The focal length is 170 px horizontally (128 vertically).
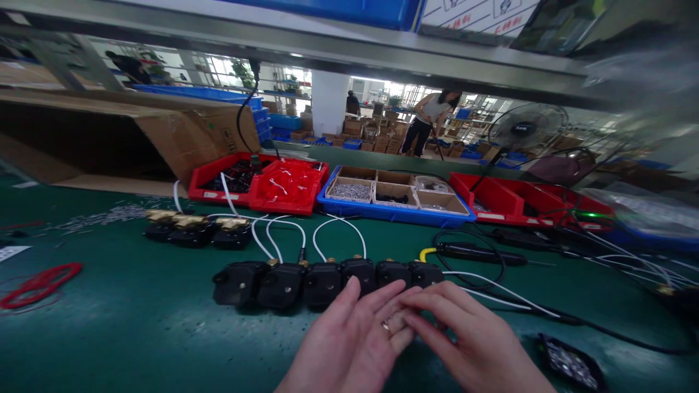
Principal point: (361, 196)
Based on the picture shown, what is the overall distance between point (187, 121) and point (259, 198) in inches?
11.23

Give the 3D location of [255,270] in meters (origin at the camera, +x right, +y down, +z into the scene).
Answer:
(-0.156, 0.145, 0.252)

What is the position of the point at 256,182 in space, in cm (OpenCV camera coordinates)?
(-26.8, -4.6, 43.6)

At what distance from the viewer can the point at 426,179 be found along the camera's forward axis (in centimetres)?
63.7

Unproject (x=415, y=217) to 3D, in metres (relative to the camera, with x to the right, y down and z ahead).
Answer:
(0.148, 0.077, 0.474)

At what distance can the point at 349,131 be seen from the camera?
11.321ft

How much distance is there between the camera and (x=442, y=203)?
1.924ft

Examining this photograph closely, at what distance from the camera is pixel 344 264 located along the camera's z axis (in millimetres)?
283

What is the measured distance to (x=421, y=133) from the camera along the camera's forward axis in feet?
8.466

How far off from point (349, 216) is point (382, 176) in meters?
0.271

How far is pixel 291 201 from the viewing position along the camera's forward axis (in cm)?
44.4

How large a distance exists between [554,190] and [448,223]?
49.0 centimetres

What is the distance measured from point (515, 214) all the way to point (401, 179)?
1.265 feet

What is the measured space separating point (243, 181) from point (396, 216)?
45.2cm

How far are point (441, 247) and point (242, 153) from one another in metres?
0.710

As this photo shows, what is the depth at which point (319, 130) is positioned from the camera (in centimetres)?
329.9

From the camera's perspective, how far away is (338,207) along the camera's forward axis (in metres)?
0.471

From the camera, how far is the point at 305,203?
1.423 ft
